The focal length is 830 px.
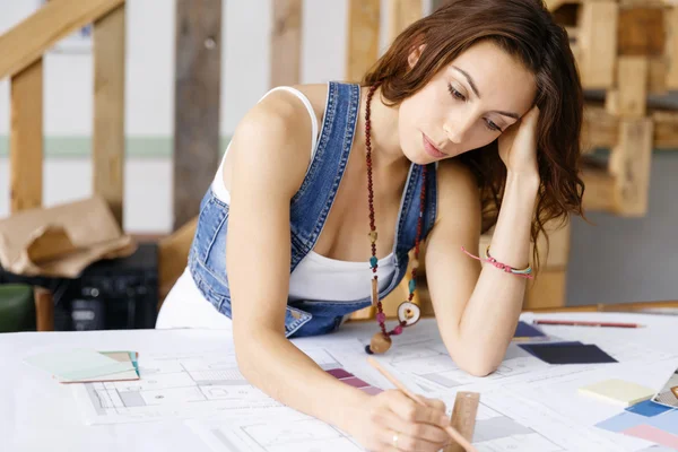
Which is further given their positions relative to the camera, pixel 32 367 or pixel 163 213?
pixel 163 213

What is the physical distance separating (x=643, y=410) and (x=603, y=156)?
2.70 meters

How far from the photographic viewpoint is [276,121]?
144cm

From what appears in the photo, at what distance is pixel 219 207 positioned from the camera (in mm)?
1609

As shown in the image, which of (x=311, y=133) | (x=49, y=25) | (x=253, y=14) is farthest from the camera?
(x=253, y=14)

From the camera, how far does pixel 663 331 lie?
180 centimetres

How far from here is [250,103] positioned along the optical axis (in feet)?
19.5

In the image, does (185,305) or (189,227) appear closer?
(185,305)

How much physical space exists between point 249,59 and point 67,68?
1.26 meters

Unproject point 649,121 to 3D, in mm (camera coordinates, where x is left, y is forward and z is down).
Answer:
(-1112, 2977, -375)

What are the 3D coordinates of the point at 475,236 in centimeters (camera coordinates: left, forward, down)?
(-28, 171, 2)

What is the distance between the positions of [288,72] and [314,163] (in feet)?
5.22

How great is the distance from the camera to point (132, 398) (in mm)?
1234

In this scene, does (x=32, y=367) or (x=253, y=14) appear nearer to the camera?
(x=32, y=367)

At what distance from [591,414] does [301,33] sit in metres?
2.07

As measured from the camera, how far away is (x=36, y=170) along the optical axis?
9.85ft

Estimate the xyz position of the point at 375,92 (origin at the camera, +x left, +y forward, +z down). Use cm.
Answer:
(-7, 163, -26)

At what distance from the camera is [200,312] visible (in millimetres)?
1759

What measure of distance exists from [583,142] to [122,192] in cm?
167

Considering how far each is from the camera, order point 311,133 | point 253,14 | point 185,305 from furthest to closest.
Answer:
point 253,14 > point 185,305 > point 311,133

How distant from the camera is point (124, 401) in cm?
122

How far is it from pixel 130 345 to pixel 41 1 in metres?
4.91

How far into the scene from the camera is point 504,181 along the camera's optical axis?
1.76 meters
